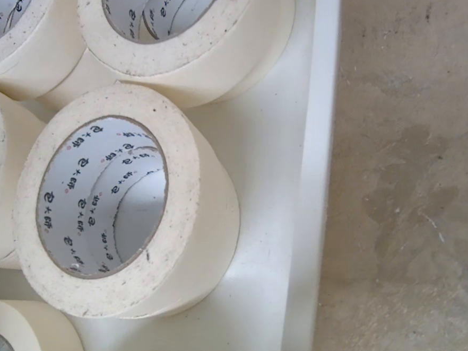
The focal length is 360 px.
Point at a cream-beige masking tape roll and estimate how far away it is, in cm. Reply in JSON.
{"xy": [128, 210], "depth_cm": 26.2}
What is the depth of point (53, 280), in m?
0.18
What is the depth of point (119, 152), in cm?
22.8
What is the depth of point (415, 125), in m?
0.21
